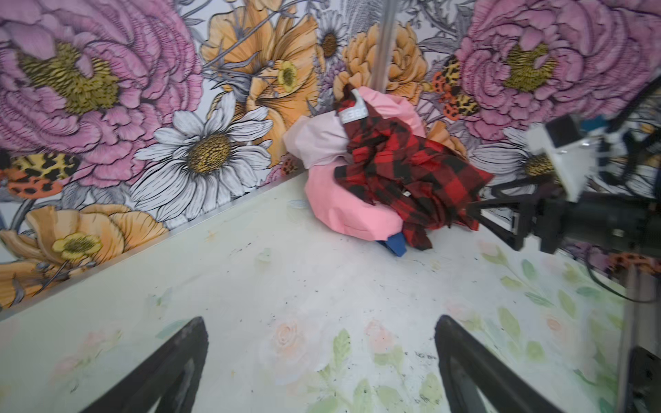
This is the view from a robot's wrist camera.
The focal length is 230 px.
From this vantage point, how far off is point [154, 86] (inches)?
15.9 inches or so.

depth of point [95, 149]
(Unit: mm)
Close to 391 millimeters.

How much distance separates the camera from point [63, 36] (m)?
That's 0.315 meters.

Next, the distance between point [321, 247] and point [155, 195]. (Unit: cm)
36.7 centimeters or so.

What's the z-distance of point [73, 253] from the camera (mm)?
The camera is 441 millimeters from point [73, 253].

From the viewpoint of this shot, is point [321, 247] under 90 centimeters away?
Yes

